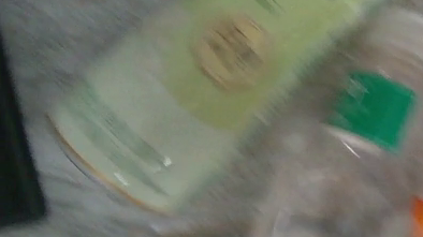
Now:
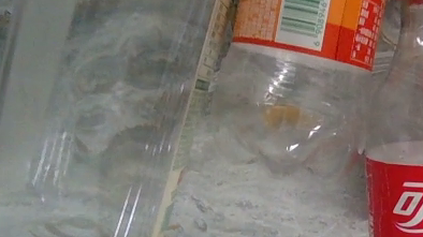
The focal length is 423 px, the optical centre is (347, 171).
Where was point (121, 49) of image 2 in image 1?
out of view
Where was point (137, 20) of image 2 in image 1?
[303, 235]
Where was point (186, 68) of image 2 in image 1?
out of view
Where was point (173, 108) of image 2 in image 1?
out of view
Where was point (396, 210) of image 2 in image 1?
out of view
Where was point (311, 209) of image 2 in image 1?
out of view
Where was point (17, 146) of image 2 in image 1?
out of view
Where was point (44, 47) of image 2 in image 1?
out of view
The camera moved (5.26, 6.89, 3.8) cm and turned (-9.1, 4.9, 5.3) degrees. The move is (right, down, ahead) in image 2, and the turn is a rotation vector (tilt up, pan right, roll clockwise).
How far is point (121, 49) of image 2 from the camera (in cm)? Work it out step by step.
Match in image 1: out of view, so can't triangulate
Depth ≈ 18.9 cm
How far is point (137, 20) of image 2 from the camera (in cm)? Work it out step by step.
Match in image 1: (303, 235)
Lens distortion: small
Without the rotation = (303, 235) rotated by (9.1, -4.9, -5.3) degrees = (270, 173)
Disparity in y = 173 − 20 = 153 px
Pixels from centre = 173 − 171 = 2 px
Depth = (focal length × move down − pixels from centre × move ahead) ÷ disparity = (423 × 6.89 − 2 × 3.8) ÷ 153 = (2914.47 − 7.6) ÷ 153 = 2906.87 ÷ 153 = 19.0 cm
